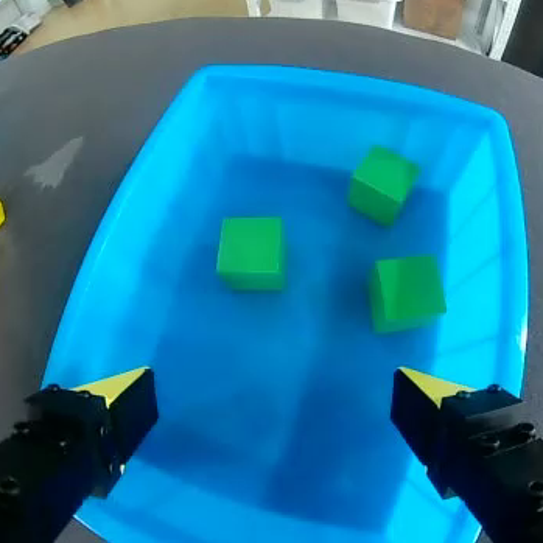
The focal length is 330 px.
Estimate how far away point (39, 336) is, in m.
0.184
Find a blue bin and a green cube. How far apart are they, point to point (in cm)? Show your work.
Blue bin: pixel (273, 487), depth ≈ 13.8 cm
Green cube: pixel (252, 246), depth ≈ 15.3 cm
Offset in the image plane ≈ 12.2 cm
Depth offset = 15.3 - 13.8 = 1.5 cm
Distance = sqrt(offset in the image plane^2 + depth offset^2) = sqrt(12.2^2 + 1.5^2) = 12.3 cm
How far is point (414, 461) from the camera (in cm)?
13.6
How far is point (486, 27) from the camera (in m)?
1.066
